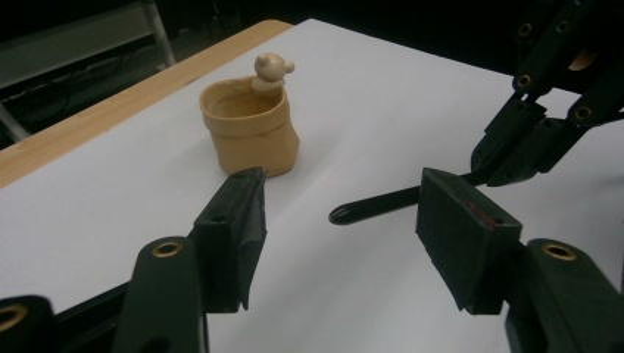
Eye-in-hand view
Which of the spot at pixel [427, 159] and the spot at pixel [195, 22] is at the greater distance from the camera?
The spot at pixel [195, 22]
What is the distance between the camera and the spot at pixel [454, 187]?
86 mm
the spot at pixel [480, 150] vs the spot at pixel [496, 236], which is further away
The spot at pixel [480, 150]
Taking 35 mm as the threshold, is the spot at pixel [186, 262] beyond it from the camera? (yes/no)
Yes
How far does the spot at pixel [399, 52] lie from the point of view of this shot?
497 mm
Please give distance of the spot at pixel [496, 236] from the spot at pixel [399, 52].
486 mm
